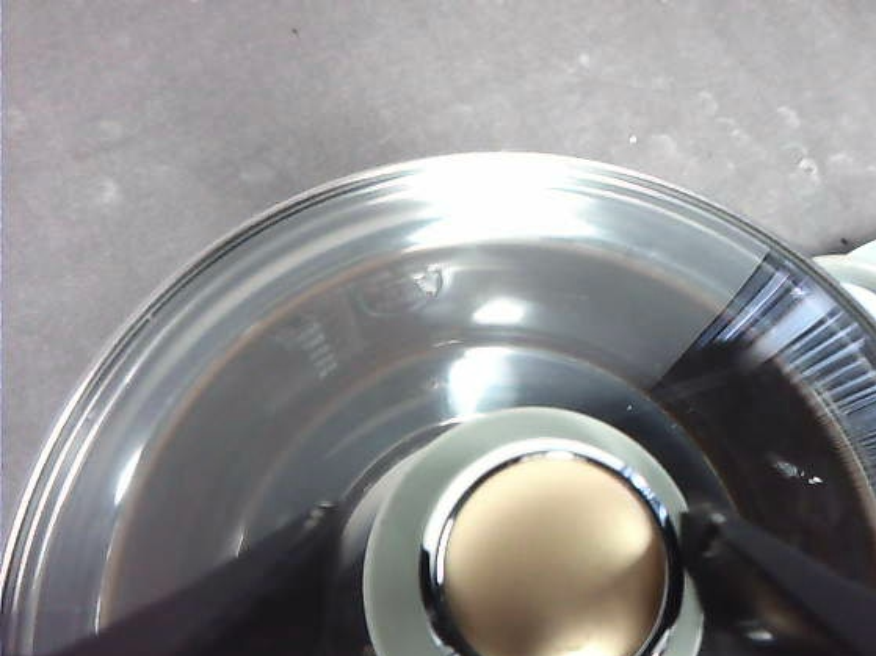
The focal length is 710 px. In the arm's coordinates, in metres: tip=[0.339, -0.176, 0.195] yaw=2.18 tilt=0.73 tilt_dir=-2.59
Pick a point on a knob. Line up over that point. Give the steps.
Knob: pixel (542, 578)
Where the gripper would land: (512, 520)
Error right in the picture ≈ 0.004 m
Error up in the picture ≈ -0.011 m
Picture right, in the arm's axes = (cos(yaw), sin(yaw)) = (cos(2.18), sin(2.18)) = (-0.572, 0.820)
Picture up, in the arm's axes = (-sin(yaw), cos(yaw)) = (-0.820, -0.572)
Move = error right × picture right + error up × picture up = 0.004 × (-0.572, 0.820) + (-0.011) × (-0.820, -0.572) = (0.007, 0.010) m
New position = tip + move = (0.339, -0.176) + (0.007, 0.010) = (0.346, -0.166) m
Length of the move = √(0.007² + 0.010²) = 0.012 m
Lined up before the move (within 0.02 m)? 0.012 < 0.02, so yes
